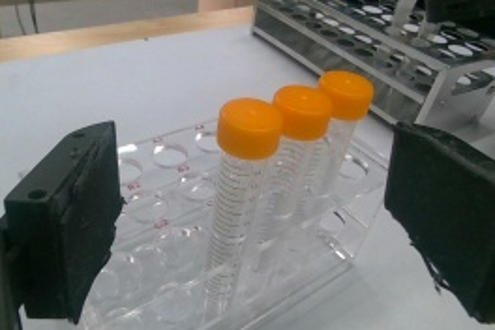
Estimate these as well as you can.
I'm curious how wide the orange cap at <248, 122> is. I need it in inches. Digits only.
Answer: 0.8
